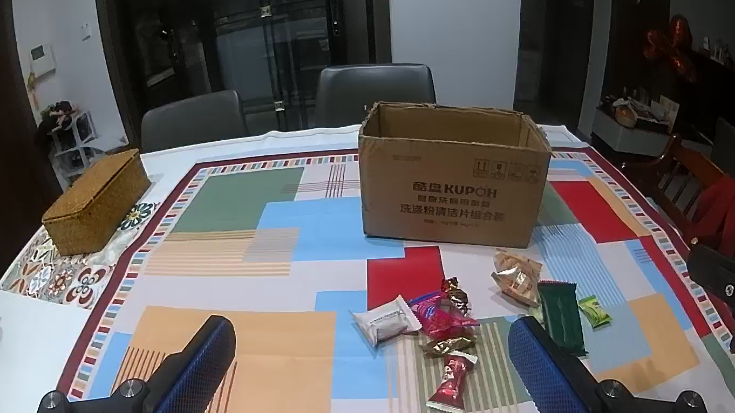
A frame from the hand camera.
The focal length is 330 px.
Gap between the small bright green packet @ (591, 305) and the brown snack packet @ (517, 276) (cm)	5.8
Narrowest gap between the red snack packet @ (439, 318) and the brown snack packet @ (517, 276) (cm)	5.4
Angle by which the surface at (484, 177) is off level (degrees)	90
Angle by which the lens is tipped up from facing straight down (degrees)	55
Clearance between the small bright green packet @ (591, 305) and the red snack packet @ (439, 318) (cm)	14.7
